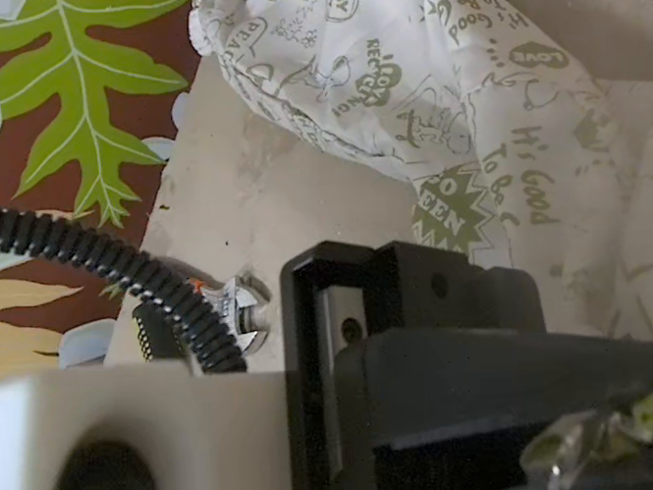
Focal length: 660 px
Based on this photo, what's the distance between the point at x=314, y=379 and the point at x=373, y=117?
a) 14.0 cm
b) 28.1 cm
b)
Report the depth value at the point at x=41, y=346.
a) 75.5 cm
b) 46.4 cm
a)
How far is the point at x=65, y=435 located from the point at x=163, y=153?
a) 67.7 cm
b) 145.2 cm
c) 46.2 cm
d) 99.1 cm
a)
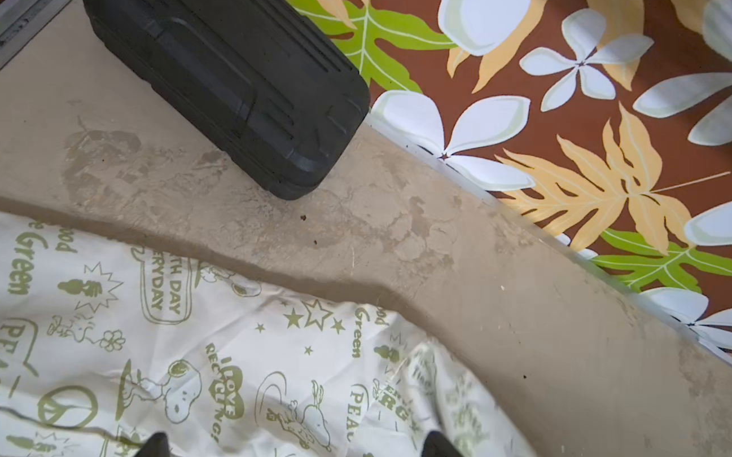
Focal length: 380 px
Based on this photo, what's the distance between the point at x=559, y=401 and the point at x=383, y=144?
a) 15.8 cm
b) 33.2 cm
b)
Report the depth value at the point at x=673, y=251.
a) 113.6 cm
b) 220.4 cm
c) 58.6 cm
c)
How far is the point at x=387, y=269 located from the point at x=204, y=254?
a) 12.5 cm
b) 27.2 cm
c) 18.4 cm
c)
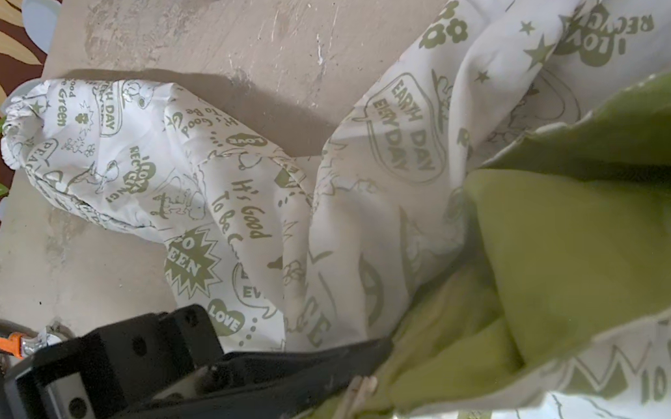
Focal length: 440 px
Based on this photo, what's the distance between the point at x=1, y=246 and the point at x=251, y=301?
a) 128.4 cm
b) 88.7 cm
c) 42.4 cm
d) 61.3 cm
c)
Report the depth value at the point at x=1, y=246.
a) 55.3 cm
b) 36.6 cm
a)
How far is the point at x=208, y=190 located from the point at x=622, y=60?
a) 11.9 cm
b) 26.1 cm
b)
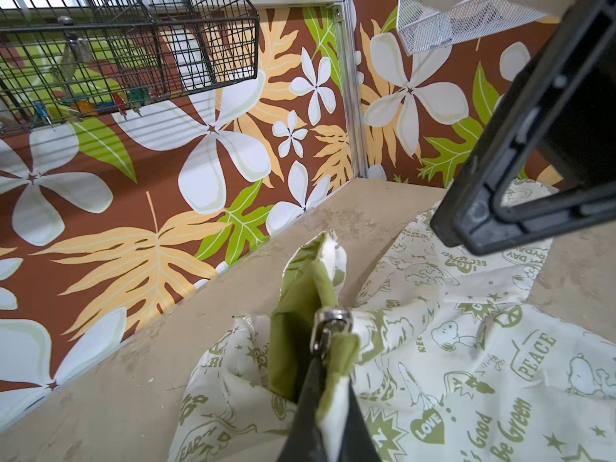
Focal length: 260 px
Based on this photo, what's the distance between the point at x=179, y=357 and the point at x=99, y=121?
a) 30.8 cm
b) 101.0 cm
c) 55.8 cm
a)
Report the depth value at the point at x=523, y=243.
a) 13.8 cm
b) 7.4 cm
b)
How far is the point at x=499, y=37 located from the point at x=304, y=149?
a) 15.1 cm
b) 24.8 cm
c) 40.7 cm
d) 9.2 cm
c)
